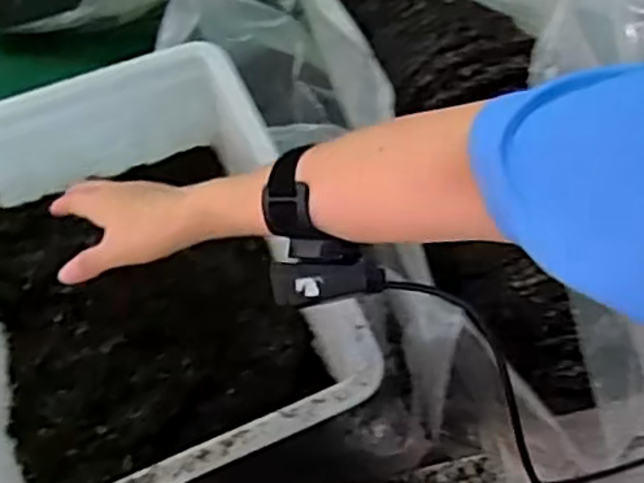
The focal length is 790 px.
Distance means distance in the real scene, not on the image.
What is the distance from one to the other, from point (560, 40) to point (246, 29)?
0.384 metres

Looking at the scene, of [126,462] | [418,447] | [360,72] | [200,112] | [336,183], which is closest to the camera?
[336,183]

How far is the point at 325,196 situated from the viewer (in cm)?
46.2

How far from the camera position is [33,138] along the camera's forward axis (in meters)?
0.696

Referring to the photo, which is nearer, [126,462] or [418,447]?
[126,462]

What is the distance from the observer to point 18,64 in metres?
1.867

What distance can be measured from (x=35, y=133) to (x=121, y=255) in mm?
202

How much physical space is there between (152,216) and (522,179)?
11.09 inches

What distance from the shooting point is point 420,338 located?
0.658 metres

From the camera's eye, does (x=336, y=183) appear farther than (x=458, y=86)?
No

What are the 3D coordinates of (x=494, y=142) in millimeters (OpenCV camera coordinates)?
(83, -48, 373)

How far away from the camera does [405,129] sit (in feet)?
1.402

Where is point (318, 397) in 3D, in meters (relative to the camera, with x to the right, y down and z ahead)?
(-0.002, 0.106, 0.533)

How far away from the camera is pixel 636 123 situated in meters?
0.309

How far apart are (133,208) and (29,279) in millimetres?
154

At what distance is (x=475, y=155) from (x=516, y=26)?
48.1cm

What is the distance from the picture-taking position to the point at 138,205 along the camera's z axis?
0.554 metres

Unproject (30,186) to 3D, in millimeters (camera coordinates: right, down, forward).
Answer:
(-261, -50, 727)

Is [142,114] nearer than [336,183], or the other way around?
[336,183]

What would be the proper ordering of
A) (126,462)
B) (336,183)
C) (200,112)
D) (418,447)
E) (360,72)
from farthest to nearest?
(360,72)
(200,112)
(418,447)
(126,462)
(336,183)

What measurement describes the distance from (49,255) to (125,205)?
0.139 meters

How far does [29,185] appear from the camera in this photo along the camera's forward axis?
2.377 feet

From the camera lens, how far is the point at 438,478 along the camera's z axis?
69.6 centimetres
